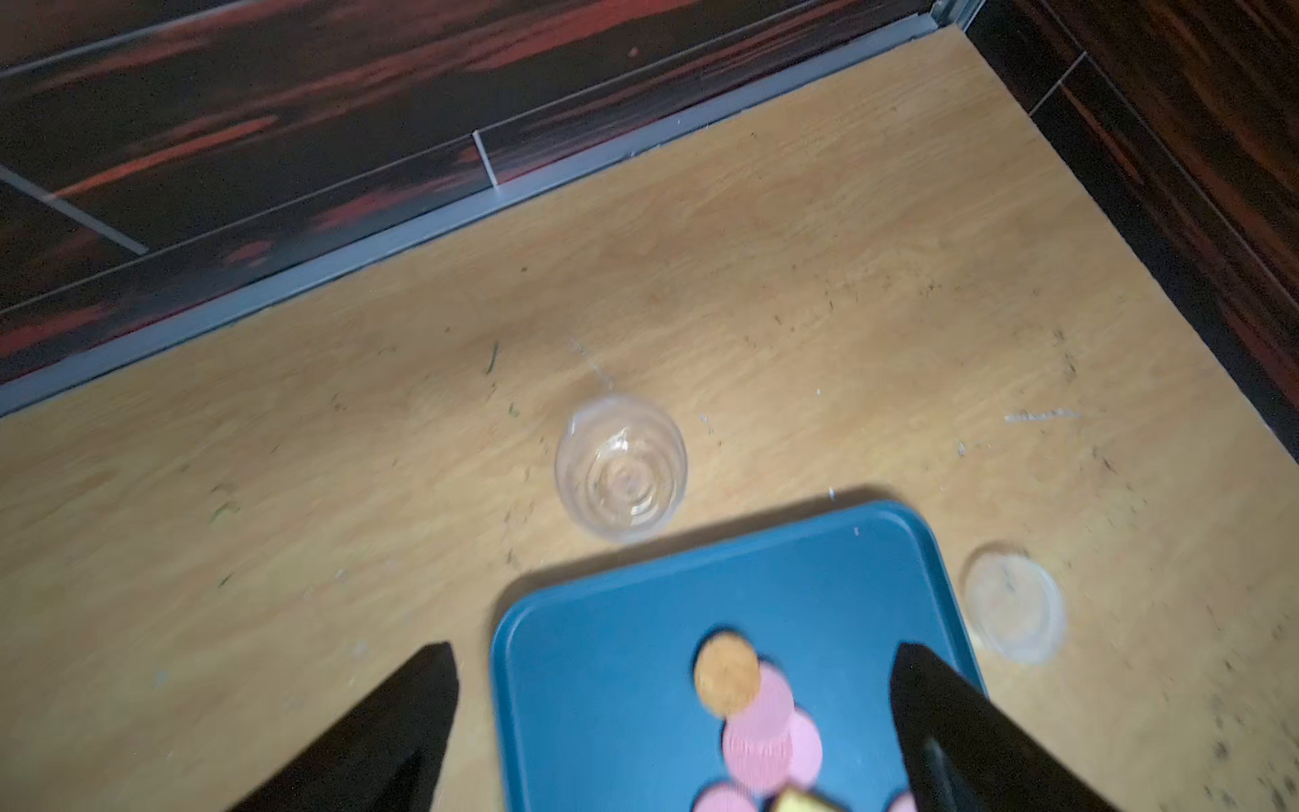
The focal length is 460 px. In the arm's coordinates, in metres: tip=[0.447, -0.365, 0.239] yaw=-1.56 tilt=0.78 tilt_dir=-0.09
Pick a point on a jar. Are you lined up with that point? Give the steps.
Jar: pixel (620, 467)
Where the gripper would land if lowered straight down: (632, 597)
Error right in the image: about -0.010 m
Error up in the image: about 0.081 m
Image right, in the arm's axes = (cos(yaw), sin(yaw)) = (cos(-1.56), sin(-1.56)) = (0.011, -1.000)
Image up, in the arm's axes = (-sin(yaw), cos(yaw)) = (1.000, 0.011)
Move = error right * image right + error up * image up = -0.010 * (0.011, -1.000) + 0.081 * (1.000, 0.011) = (0.081, 0.011) m
Goal = tip + move = (0.447, -0.365) + (0.081, 0.011) = (0.528, -0.354) m
Length of the move = sqrt(0.081^2 + 0.011^2) = 0.082 m
Lined up (within 0.02 m)? 0.082 >= 0.02, so no
